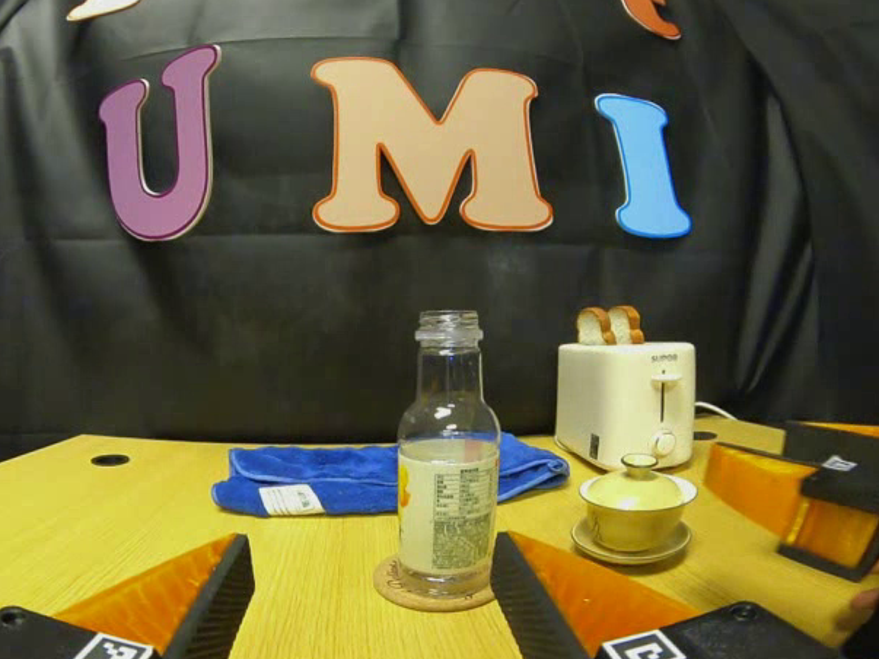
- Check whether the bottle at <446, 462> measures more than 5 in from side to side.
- No.
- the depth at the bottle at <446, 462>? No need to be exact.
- 0.24 m.
